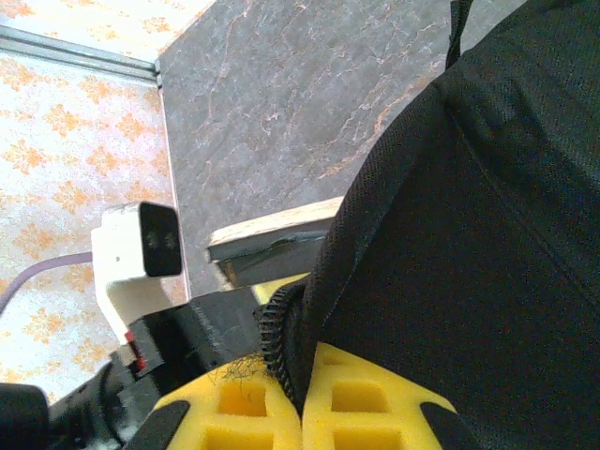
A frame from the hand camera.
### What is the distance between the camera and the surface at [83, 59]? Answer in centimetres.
67.6 centimetres

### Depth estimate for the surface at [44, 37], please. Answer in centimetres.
62.3 centimetres

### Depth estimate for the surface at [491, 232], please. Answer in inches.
7.7 inches

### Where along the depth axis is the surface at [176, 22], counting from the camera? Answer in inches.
24.7 inches

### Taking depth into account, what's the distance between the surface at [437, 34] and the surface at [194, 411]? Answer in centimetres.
37.9 centimetres

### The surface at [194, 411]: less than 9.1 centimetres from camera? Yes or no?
yes

